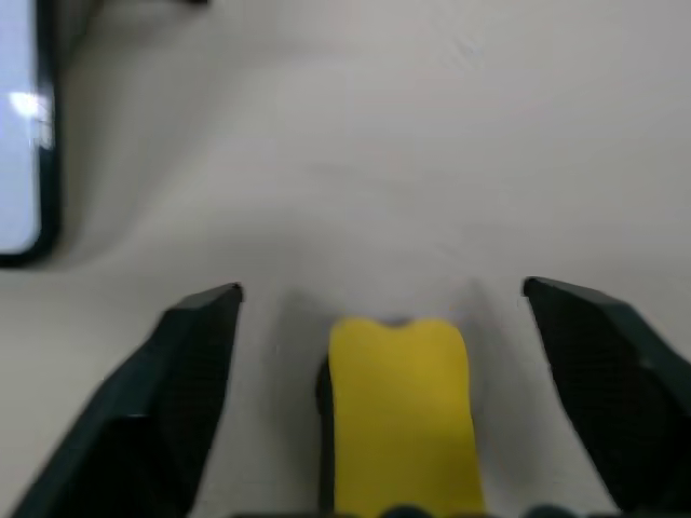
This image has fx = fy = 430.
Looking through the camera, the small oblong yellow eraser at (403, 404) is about 0.095 m away.
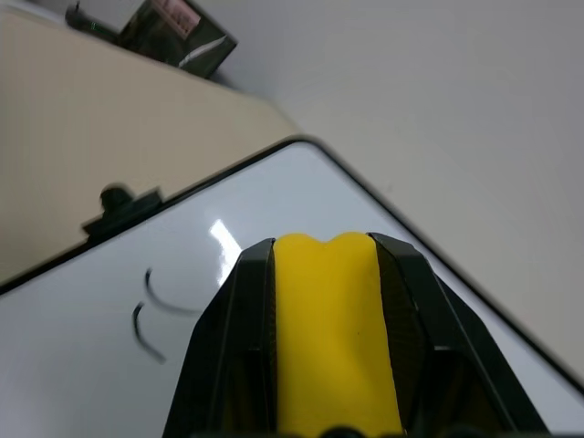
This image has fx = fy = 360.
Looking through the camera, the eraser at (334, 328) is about 0.084 m away.
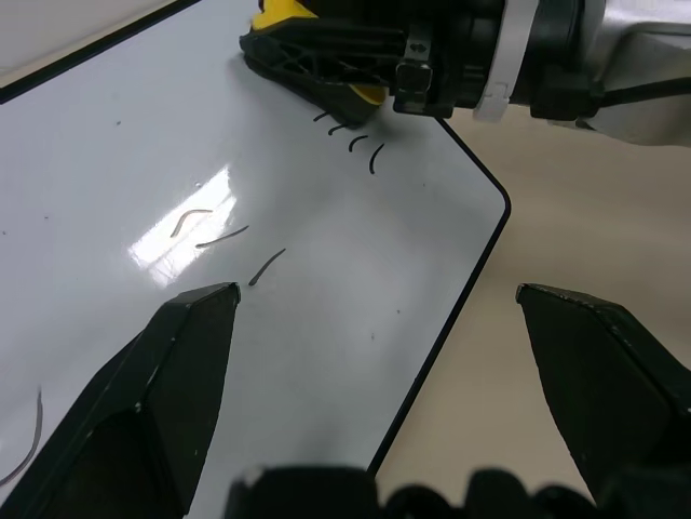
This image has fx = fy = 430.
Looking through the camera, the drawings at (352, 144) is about 0.217 m away.
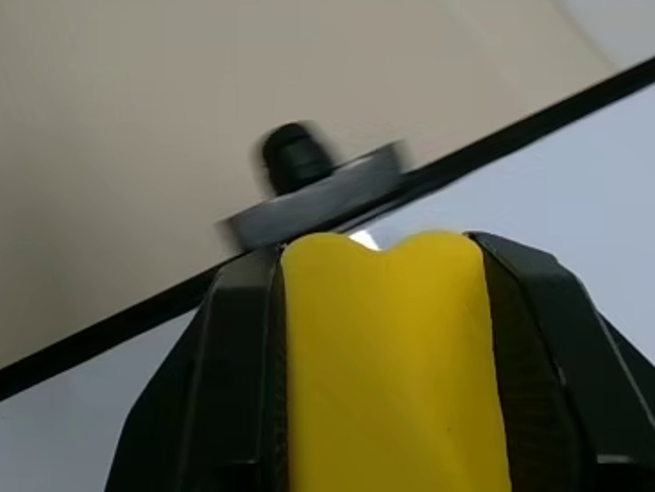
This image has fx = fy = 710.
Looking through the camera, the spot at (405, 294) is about 0.095 m away.
